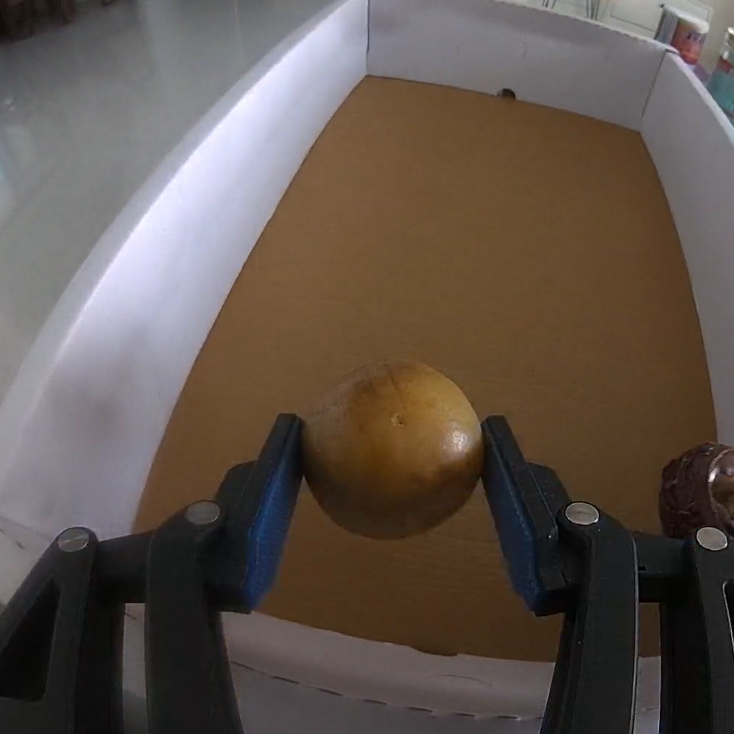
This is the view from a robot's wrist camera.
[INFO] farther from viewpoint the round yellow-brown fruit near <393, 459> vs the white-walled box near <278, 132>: white-walled box
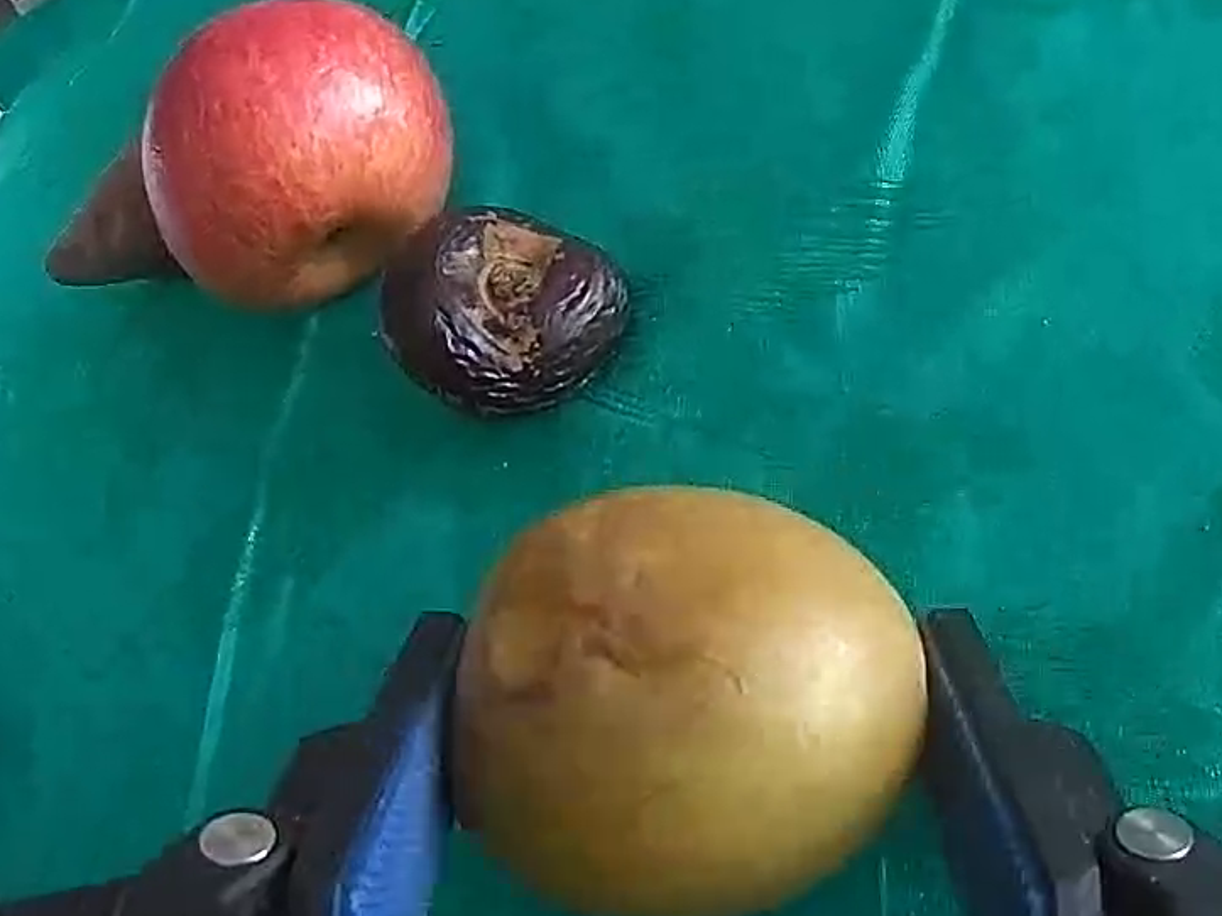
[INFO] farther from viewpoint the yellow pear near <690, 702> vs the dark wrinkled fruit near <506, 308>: dark wrinkled fruit
